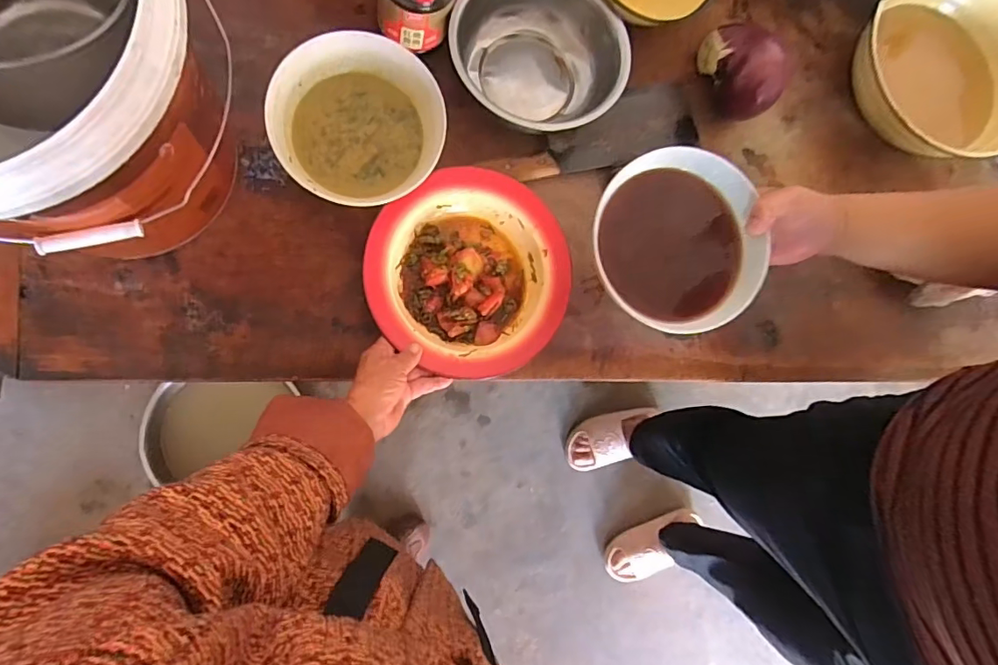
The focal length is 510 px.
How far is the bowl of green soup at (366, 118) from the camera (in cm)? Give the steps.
Edges: (263, 118), (446, 118)
True span ≈ 19.2 cm
Span in pixels = 446 − 263 = 183 px
Depth = focal length × true span / span in pixels = 510 × 19.2 / 183 = 53.5 cm
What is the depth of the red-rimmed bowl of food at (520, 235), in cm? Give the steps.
Edges: (467, 165), (467, 379)
True span ≈ 24.2 cm
Span in pixels = 379 − 165 = 214 px
Depth = focal length × true span / span in pixels = 510 × 24.2 / 214 = 57.7 cm
